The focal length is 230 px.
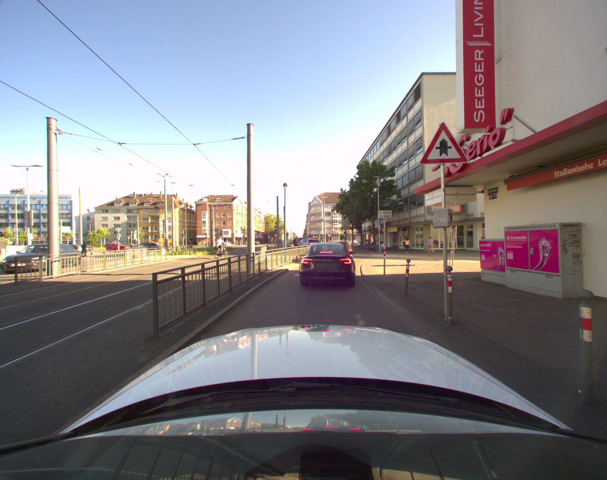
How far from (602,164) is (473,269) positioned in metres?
6.88

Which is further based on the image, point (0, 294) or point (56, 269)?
point (56, 269)

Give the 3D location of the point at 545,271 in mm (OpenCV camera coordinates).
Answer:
(5760, 783, 5510)

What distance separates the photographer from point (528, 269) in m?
5.93

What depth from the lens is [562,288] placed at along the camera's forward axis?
5.22m

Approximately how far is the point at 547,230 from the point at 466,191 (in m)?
3.06

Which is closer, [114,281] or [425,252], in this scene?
[114,281]

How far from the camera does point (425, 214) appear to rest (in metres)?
25.5

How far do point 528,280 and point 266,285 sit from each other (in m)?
7.35

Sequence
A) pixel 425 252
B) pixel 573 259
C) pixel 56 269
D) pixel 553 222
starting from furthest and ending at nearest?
pixel 425 252
pixel 56 269
pixel 553 222
pixel 573 259

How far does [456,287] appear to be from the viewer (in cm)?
663

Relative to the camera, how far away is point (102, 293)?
20.8ft

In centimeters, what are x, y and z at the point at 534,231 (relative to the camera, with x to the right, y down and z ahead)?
(572, -18, 574)

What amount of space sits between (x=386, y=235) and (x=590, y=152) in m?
34.2

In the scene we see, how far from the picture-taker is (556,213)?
5720 millimetres

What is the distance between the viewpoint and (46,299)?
225 inches

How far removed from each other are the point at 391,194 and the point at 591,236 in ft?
79.2

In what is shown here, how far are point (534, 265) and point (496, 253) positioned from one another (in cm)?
127

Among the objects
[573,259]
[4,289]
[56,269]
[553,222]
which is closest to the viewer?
[573,259]

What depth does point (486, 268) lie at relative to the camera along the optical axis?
297 inches

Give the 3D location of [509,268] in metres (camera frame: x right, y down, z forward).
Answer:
(5.75, 0.83, 6.46)

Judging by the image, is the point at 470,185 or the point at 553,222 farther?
the point at 470,185

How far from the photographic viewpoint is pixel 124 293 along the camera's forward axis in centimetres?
638
